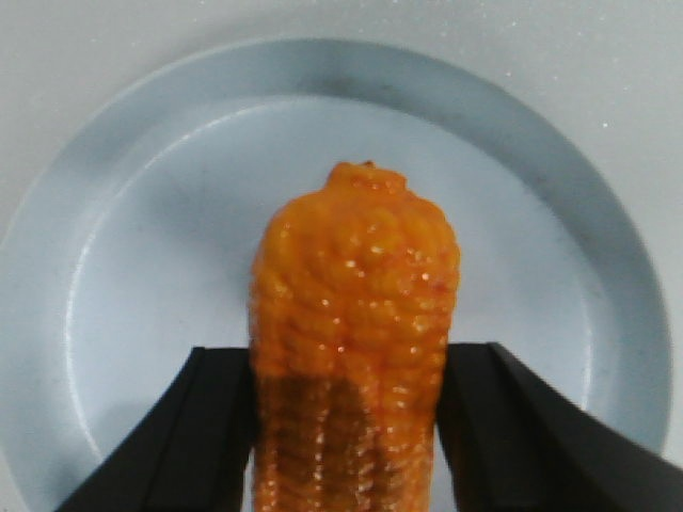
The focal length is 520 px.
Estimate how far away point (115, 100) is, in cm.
14.5
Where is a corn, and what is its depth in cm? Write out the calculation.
Position in the image: (356, 276)
Edge pixels: (252, 337), (446, 337)
Span in the image = 446 - 252 = 194 px
Real span ≈ 3.8 cm
Distance from the camera = focal length · real span / span in the image = 520 · 3.8 / 194 = 10.2 cm
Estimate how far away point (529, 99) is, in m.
0.138
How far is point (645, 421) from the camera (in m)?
0.144
